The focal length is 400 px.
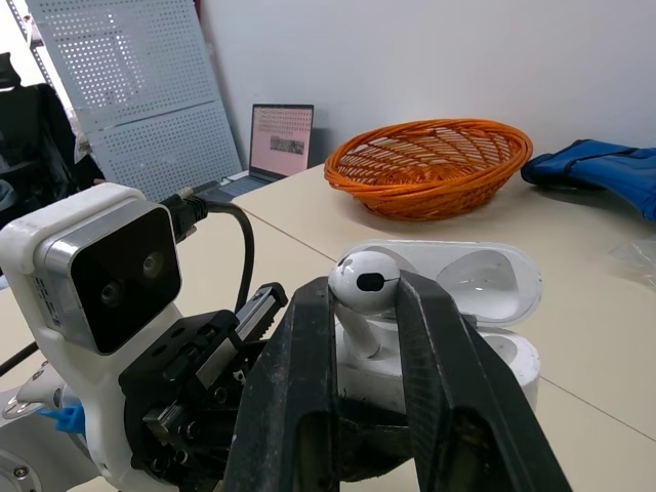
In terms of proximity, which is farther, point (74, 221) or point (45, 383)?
point (45, 383)

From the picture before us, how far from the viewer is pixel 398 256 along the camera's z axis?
0.113 m

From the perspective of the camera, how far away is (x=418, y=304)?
79 millimetres

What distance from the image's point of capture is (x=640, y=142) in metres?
0.569

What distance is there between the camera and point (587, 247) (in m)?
0.465

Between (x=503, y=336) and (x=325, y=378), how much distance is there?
6.1 cm

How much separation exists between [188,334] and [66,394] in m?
0.064

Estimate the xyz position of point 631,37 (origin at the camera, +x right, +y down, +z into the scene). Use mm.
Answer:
(408, -283, 539)

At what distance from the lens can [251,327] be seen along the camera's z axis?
0.177 metres

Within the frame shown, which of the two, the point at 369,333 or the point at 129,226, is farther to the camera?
the point at 129,226

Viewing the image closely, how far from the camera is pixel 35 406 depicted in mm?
183

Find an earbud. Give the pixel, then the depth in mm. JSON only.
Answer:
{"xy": [361, 280], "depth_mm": 96}

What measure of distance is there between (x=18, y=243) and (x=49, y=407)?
98 millimetres

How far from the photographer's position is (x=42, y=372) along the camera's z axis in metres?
0.194

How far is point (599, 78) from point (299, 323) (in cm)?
69.8

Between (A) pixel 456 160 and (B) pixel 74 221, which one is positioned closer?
(B) pixel 74 221

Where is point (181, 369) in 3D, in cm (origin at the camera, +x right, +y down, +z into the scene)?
(-5.2, 4.3, 13.9)

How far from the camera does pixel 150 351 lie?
157 millimetres
